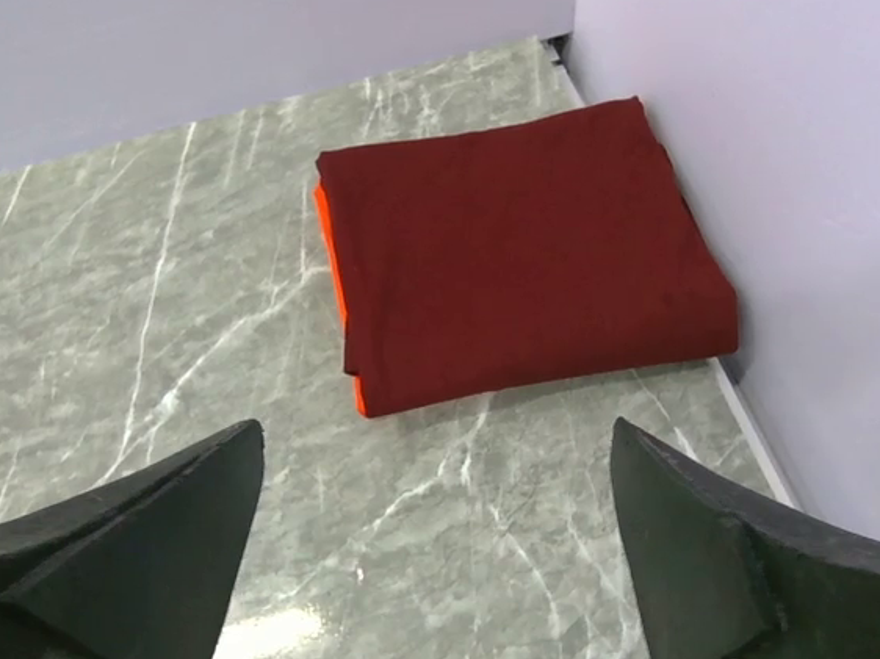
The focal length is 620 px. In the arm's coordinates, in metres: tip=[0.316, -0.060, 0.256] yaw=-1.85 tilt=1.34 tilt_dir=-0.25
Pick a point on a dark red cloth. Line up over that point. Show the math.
Dark red cloth: pixel (522, 254)
Spot straight below the gripper: (485, 575)
Gap right in the picture ≈ 0.030 m
Gap up in the picture ≈ 0.201 m
Picture right, in the arm's axes = (cos(yaw), sin(yaw)) = (cos(-1.85), sin(-1.85)) = (-0.276, -0.961)
Picture up, in the arm's axes = (-sin(yaw), cos(yaw)) = (0.961, -0.276)
Move = gap right · picture right + gap up · picture up = 0.030 · (-0.276, -0.961) + 0.201 · (0.961, -0.276) = (0.185, -0.084) m
Goal = tip + move = (0.316, -0.060) + (0.185, -0.084) = (0.501, -0.144) m
Distance to move = √(0.185² + (-0.084)²) = 0.203 m
Lined up before the move (within 0.02 m)? 0.203 ≥ 0.02, so no
